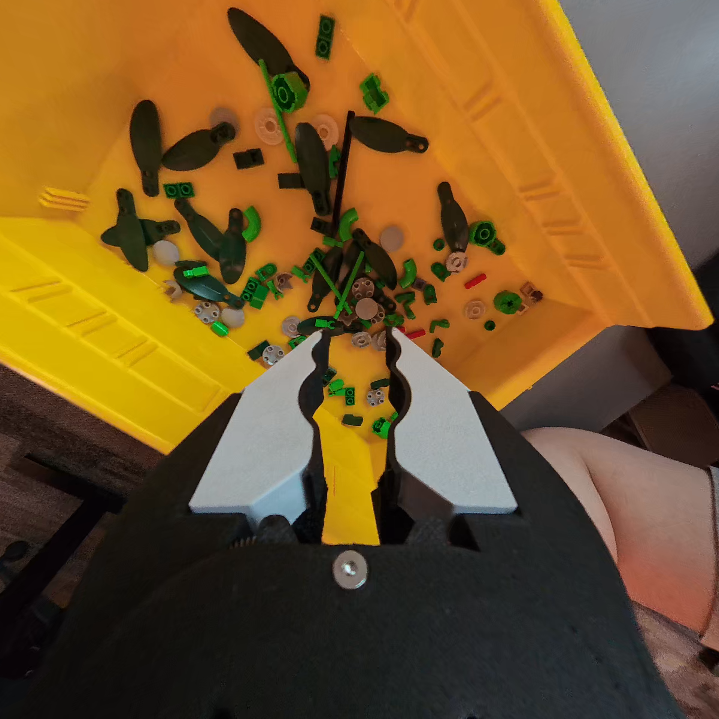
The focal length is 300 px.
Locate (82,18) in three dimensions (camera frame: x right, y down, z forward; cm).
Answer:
(-11.0, -13.6, 12.0)

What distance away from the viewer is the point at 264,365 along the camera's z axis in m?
0.23

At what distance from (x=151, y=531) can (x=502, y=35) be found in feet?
0.57

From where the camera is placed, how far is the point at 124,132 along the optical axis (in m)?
0.17

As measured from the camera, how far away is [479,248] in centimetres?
21.1

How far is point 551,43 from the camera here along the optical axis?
9.3 cm

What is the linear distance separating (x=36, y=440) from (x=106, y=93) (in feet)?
4.58

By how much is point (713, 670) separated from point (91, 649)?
11.274 feet

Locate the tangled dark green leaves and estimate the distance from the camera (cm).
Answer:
[373, 257], 20.0 cm

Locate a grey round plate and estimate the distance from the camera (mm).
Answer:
[391, 238], 200 mm

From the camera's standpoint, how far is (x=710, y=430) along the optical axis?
0.42 metres

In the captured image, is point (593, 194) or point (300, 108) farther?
point (300, 108)

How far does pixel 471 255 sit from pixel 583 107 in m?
0.11

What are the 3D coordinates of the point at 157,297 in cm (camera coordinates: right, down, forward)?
(-13.1, -4.0, 19.6)

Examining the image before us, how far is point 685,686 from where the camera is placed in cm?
190.2

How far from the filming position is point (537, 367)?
0.647 ft

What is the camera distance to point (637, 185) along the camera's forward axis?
10.9 centimetres

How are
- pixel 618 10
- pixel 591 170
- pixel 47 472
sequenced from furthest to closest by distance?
pixel 47 472, pixel 618 10, pixel 591 170

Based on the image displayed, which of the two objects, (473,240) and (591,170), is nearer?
(591,170)

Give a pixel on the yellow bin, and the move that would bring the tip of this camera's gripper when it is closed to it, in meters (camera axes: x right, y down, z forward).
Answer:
(506,128), offset (0.064, -0.085, -0.023)
